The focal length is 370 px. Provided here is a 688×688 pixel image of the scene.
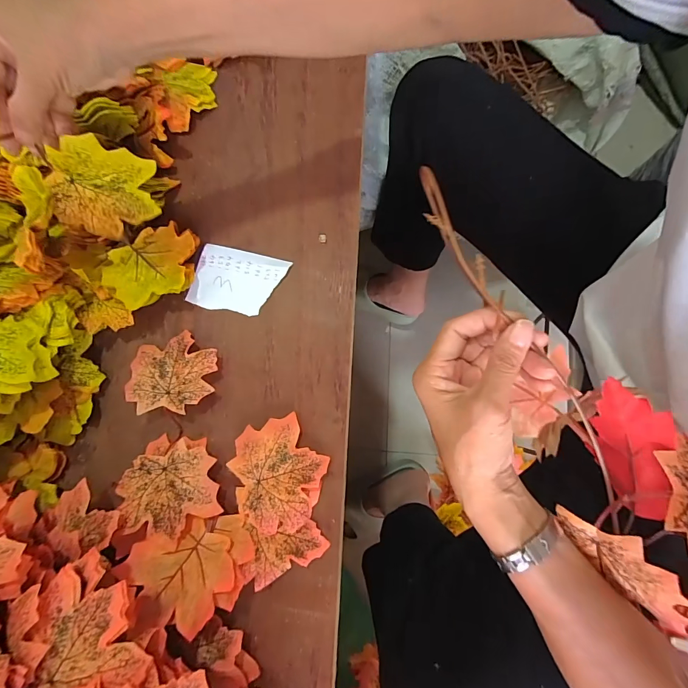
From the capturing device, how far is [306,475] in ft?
1.039

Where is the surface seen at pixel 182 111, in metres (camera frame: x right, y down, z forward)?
(-0.184, -0.264, 0.417)

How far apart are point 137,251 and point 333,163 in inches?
8.80

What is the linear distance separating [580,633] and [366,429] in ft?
1.875

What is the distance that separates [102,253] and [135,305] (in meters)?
0.088

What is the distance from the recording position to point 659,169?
0.616 m

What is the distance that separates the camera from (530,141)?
37.7 centimetres

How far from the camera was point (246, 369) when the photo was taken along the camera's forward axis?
1.171 ft

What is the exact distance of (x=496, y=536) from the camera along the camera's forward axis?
237mm

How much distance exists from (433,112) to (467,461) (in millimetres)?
332

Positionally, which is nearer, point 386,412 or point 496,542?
point 496,542

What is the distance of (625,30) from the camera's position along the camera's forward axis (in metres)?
0.208

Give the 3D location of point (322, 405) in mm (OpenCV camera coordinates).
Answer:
(-20, 57, 337)

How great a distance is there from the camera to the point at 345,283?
0.360 meters

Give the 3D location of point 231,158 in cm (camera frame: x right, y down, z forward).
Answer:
(-12.7, -20.8, 41.2)

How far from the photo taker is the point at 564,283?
0.455 metres

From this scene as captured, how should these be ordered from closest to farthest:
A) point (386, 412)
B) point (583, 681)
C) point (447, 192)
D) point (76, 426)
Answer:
point (583, 681), point (76, 426), point (447, 192), point (386, 412)

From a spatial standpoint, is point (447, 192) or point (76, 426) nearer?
point (76, 426)

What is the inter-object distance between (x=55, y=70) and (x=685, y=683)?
54.8 cm

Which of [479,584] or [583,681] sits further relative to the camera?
[479,584]

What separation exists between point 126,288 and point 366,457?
22.02 inches

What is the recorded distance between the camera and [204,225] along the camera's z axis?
15.65 inches

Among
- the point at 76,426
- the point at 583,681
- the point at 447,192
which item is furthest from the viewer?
the point at 447,192
